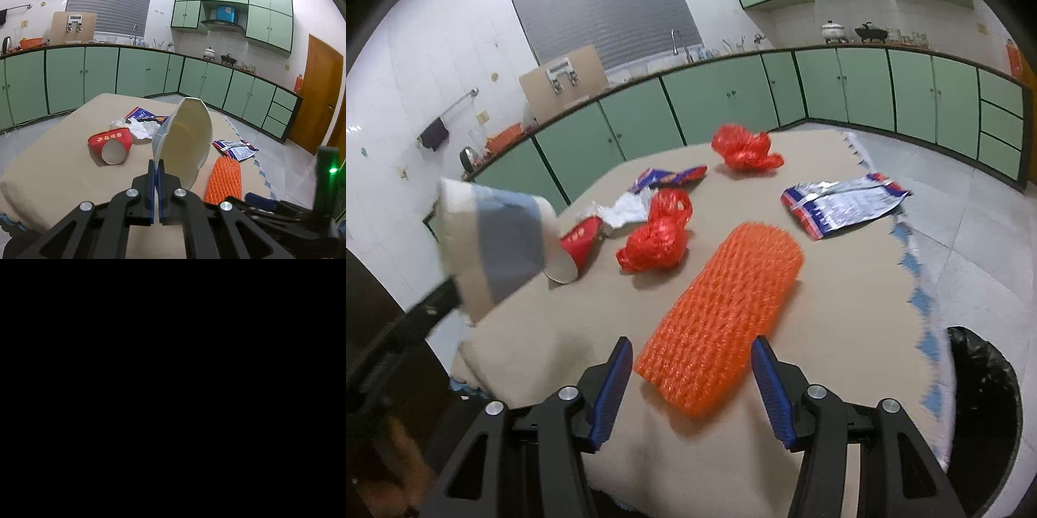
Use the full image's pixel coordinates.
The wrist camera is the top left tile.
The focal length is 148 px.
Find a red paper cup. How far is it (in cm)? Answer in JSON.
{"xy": [110, 144], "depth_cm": 25.3}
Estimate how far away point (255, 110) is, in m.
1.836
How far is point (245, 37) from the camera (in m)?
1.670
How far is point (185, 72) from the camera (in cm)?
252.2
